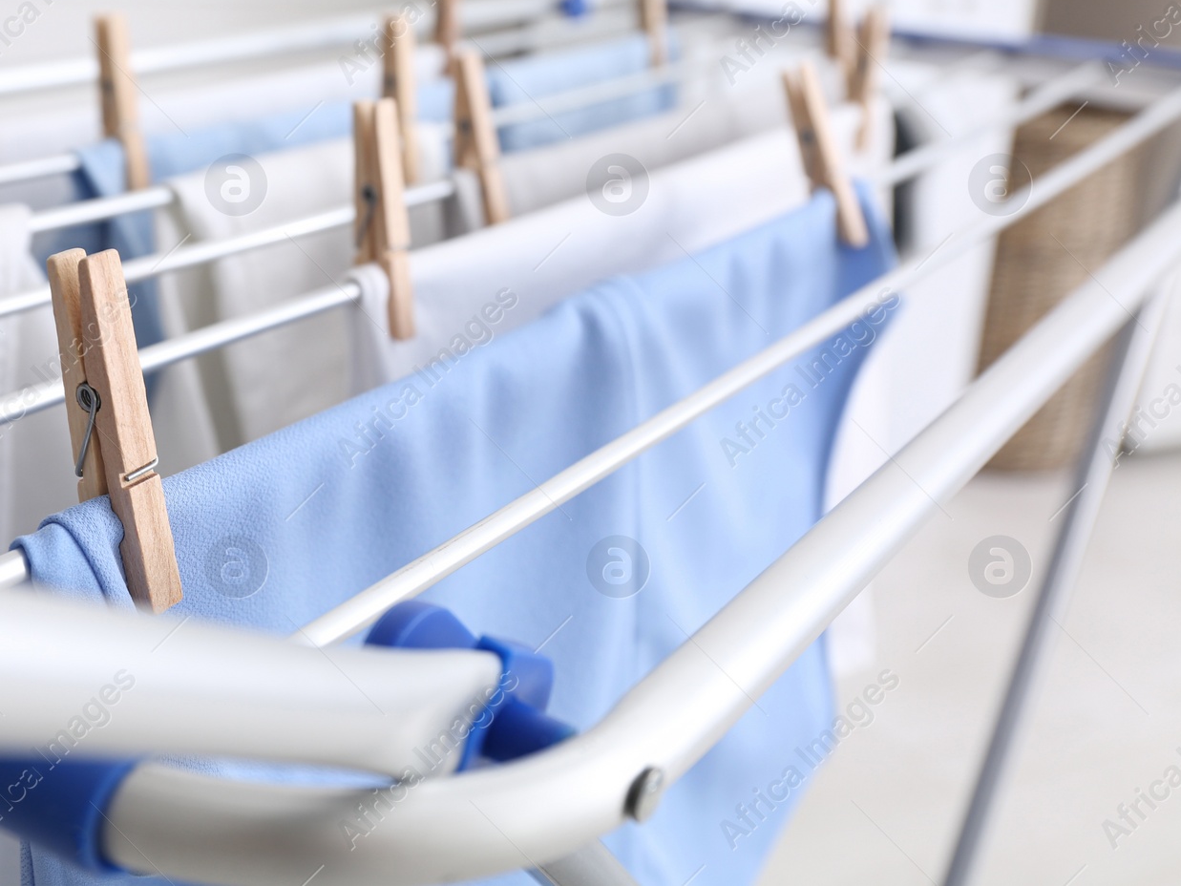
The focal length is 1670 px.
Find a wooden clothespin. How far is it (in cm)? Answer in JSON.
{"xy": [114, 417], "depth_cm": 30.6}
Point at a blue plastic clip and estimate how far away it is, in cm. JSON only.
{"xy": [511, 695], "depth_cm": 29.0}
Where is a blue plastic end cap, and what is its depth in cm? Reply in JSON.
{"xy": [20, 798], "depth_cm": 25.0}
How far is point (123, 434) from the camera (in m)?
0.307
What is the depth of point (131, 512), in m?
0.306
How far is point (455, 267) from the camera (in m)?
0.434
